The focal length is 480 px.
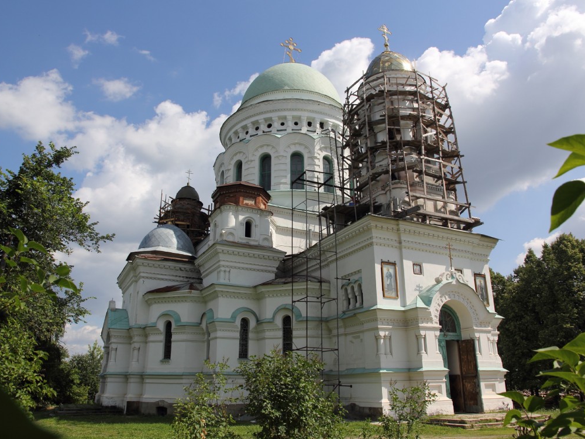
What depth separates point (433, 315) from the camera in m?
14.2

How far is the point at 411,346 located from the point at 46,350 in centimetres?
1601

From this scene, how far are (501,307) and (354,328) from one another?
11647 mm

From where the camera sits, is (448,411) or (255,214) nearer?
(448,411)

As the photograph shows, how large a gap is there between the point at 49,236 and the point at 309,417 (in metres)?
12.3

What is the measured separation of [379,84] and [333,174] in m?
4.12

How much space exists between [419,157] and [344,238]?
4.00m

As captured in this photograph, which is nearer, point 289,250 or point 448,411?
point 448,411

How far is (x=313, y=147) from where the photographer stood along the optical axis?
74.6 ft

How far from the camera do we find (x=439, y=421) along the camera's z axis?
12.3 m

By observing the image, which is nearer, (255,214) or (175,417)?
(175,417)

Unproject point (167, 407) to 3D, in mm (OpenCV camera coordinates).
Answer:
(-4436, 6649, 16905)

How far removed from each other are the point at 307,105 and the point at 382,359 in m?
14.1

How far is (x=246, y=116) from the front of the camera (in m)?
24.5

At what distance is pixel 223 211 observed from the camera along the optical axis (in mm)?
18805

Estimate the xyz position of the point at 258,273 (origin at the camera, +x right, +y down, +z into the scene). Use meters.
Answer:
(-1.30, 2.03, 18.11)

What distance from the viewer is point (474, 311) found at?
49.7 feet

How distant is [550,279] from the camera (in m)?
21.4

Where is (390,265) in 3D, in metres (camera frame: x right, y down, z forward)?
(3.04, 1.42, 14.80)

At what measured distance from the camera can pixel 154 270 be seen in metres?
20.3

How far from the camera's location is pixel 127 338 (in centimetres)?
1973

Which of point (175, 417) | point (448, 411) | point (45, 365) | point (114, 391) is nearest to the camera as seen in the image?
point (175, 417)

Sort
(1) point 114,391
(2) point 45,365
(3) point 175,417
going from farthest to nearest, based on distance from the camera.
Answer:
(2) point 45,365 > (1) point 114,391 > (3) point 175,417
